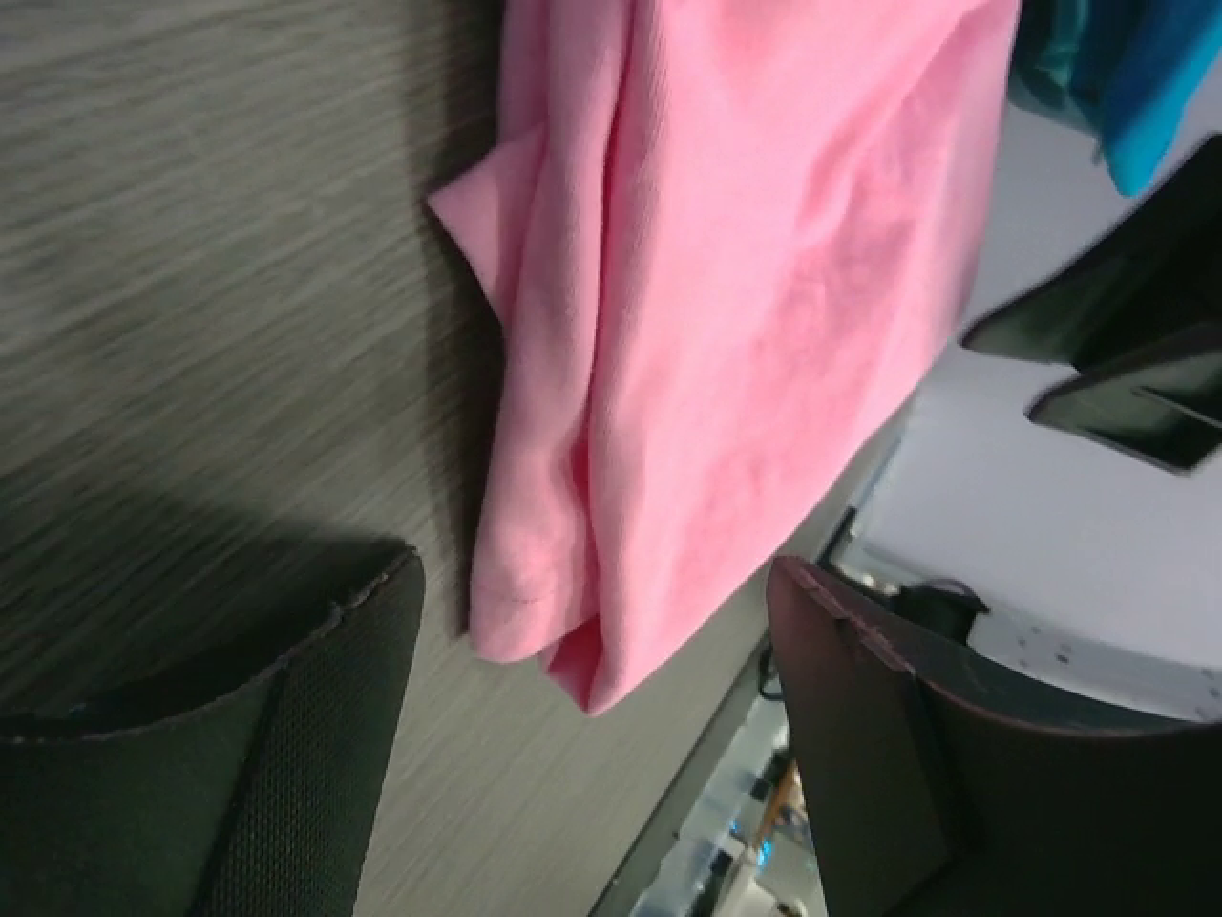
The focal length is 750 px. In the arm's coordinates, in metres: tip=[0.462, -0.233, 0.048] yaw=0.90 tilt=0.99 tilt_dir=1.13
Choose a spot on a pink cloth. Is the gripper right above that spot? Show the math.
Pink cloth: at (718, 224)
Spot straight below the gripper: (539, 527)
Gap right in the picture ≈ 0.049 m
Gap up in the picture ≈ 0.051 m
Picture right, in the arm's axes = (cos(yaw), sin(yaw)) = (cos(0.90), sin(0.90)) = (0.622, 0.783)
Picture up, in the arm's axes = (-sin(yaw), cos(yaw)) = (-0.783, 0.622)
Move = gap right × picture right + gap up × picture up = 0.049 × (0.622, 0.783) + 0.051 × (-0.783, 0.622) = (-0.009, 0.070) m
Goal = tip + move = (0.462, -0.233) + (-0.009, 0.070) = (0.453, -0.163) m
Distance to move = √((-0.009)² + 0.070²) = 0.071 m
Lined up (within 0.02 m)? 0.071 ≥ 0.02, so no
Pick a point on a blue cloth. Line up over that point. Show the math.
Blue cloth: at (1114, 67)
Spot straight below the gripper: (539, 527)
Gap right in the picture ≈ 0.440 m
Gap up in the picture ≈ 0.022 m
Picture right, in the arm's axes = (cos(yaw), sin(yaw)) = (cos(0.90), sin(0.90)) = (0.622, 0.783)
Picture up, in the arm's axes = (-sin(yaw), cos(yaw)) = (-0.783, 0.622)
Move = gap right × picture right + gap up × picture up = 0.440 × (0.622, 0.783) + 0.022 × (-0.783, 0.622) = (0.256, 0.358) m
Goal = tip + move = (0.462, -0.233) + (0.256, 0.358) = (0.718, 0.125) m
Distance to move = √(0.256² + 0.358²) = 0.440 m
Already lined up (within 0.02 m)? 0.440 ≥ 0.02, so no
